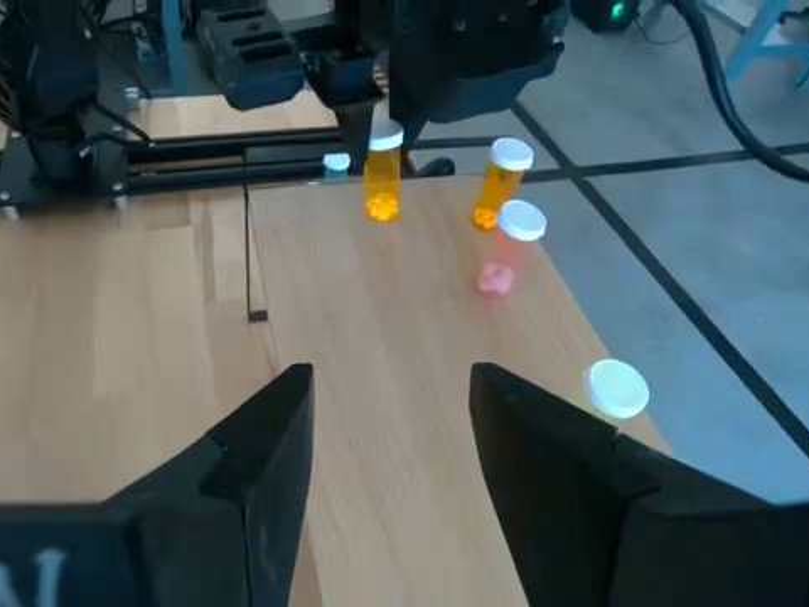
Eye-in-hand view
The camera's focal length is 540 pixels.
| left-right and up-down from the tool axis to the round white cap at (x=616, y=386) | 4.1 in right and 2.4 in down |
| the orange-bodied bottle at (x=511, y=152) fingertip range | 10.9 in |
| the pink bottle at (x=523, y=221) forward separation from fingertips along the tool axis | 7.9 in |
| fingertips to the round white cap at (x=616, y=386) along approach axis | 4.2 in |
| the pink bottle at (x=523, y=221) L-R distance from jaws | 3.5 in right |
